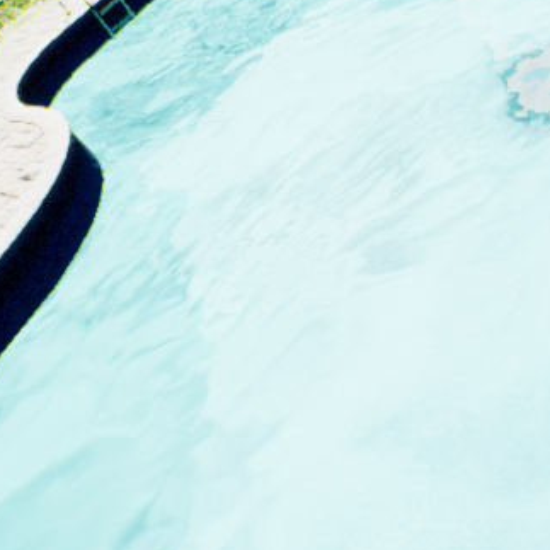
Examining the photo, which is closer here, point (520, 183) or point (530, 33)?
point (520, 183)

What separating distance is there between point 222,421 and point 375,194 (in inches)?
141

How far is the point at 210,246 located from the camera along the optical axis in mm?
8834

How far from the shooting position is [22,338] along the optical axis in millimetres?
6374

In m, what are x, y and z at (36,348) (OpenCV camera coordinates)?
(-2.46, 0.72, 6.49)

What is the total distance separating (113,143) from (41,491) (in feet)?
24.4

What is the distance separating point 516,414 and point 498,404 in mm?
200

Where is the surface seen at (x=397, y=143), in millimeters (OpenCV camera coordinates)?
(1909, -2039, 8033)

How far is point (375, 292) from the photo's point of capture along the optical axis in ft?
21.6

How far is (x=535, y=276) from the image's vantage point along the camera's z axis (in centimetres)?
556

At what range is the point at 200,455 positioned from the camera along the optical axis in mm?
6560

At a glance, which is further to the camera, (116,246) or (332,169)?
(332,169)

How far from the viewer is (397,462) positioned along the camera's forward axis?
17.3 feet

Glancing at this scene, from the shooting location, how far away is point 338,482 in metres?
5.49

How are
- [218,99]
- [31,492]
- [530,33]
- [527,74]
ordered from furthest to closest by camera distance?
[218,99] → [530,33] → [527,74] → [31,492]

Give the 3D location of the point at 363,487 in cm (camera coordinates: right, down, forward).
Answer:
(88, 198, 532)

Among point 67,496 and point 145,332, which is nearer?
point 67,496

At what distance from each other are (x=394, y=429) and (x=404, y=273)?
1919 millimetres

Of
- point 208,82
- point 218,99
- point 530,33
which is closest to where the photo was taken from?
point 530,33

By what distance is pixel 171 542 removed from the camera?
20.1 feet

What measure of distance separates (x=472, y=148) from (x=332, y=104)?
10.7 feet

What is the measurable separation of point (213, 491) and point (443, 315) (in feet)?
10.0

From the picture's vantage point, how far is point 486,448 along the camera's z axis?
4.88m
